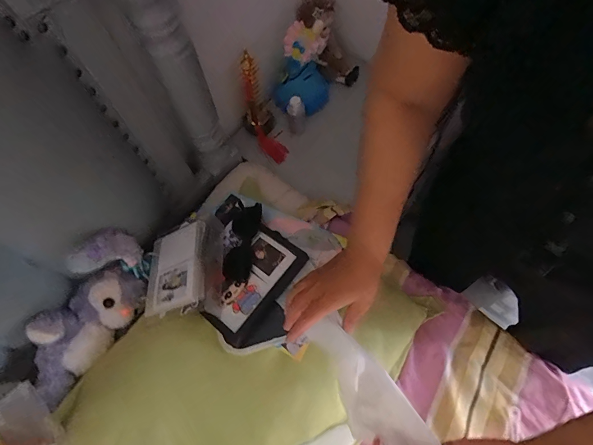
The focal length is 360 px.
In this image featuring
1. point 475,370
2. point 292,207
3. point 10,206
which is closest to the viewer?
point 10,206

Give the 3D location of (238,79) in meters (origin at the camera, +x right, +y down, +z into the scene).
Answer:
(-0.114, -0.280, 0.697)

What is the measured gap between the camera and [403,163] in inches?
15.84

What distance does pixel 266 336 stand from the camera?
1.743 ft

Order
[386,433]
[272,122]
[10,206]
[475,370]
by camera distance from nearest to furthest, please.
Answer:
[386,433]
[10,206]
[475,370]
[272,122]

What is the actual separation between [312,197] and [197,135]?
31.5cm

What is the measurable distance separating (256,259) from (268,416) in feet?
0.749

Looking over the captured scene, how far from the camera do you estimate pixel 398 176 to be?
408 mm

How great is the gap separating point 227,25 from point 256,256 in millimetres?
396

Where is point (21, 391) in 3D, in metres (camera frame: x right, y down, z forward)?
(-0.388, 0.239, 0.505)

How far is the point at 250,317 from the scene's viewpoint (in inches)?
20.92

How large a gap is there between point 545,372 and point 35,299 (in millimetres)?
801

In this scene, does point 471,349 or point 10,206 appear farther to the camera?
point 471,349

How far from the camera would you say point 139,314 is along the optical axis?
1.995 ft

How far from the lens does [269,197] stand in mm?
723

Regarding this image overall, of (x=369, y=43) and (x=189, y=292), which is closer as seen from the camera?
(x=189, y=292)

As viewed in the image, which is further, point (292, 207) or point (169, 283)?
point (292, 207)

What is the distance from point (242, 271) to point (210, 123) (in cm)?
29.5

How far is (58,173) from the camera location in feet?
1.728

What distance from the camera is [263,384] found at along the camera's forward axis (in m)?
0.513

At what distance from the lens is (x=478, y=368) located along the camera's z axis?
582 mm

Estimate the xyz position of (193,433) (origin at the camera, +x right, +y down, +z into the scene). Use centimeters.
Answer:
(-14.0, 28.6, 48.3)

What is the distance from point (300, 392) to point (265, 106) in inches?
23.18
